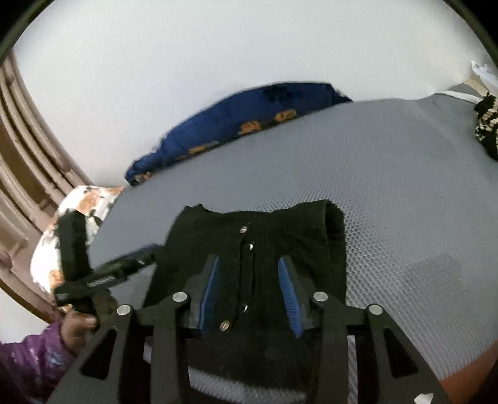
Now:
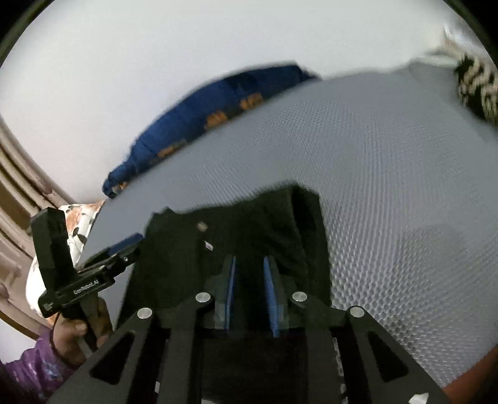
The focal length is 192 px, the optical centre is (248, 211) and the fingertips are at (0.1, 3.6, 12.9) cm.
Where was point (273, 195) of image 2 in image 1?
[308, 206]
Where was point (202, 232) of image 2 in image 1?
[243, 234]
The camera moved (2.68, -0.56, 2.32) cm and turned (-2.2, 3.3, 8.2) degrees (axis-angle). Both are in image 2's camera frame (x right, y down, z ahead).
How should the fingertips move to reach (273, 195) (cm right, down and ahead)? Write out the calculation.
Match in image 1: (308, 206)
Lens distortion: too large to triangulate
Estimated depth ≈ 16.0 cm
Right of the camera = (x - centre x) · depth / focal length = (273 - 248) · 16.0 / 192 = 2.1 cm
Down from the camera = (y - centre y) · depth / focal length = (195 - 211) · 16.0 / 192 = -1.3 cm
Offset = (right, down, depth) - fingertips = (2.1, -1.3, 16.0) - (0.1, 3.6, 12.9) = (2.0, -4.9, 3.1) cm
Is that point where the fingertips would close? no
